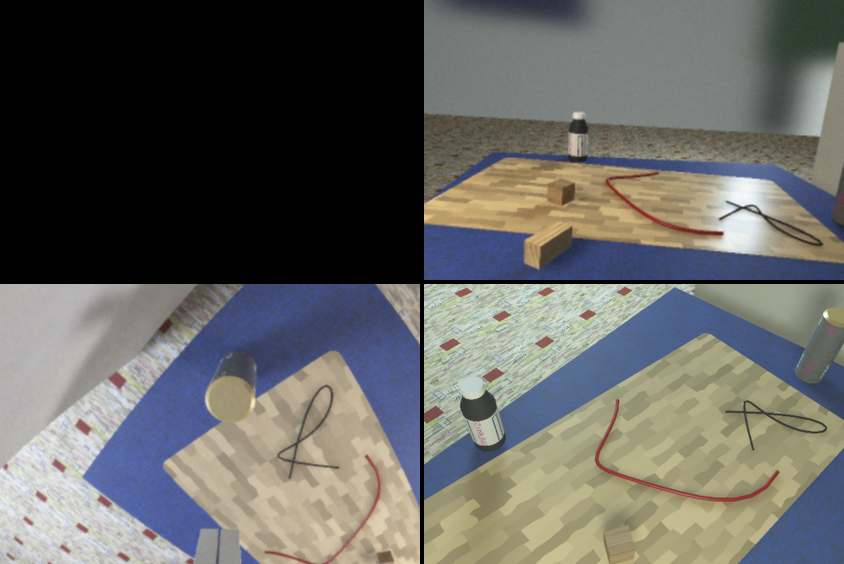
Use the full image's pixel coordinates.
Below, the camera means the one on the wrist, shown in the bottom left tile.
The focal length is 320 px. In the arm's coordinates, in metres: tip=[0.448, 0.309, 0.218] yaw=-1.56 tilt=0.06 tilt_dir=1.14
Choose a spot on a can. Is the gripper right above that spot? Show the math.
Can: at (232, 387)
Spot straight below the gripper: (241, 396)
Gap right in the picture: about -0.010 m
Gap up in the picture: about 0.010 m
Picture right, in the arm's axes = (cos(yaw), sin(yaw)) = (cos(-1.56), sin(-1.56)) = (0.011, -1.000)
Picture up, in the arm's axes = (-sin(yaw), cos(yaw)) = (1.000, 0.011)
Move = gap right * picture right + gap up * picture up = -0.010 * (0.011, -1.000) + 0.010 * (1.000, 0.011) = (0.010, 0.010) m
Target = tip + move = (0.448, 0.309) + (0.010, 0.010) = (0.458, 0.319) m
Distance to move = sqrt(0.010^2 + 0.010^2) = 0.014 m
Lined up (within 0.02 m)? 0.014 < 0.02, so yes
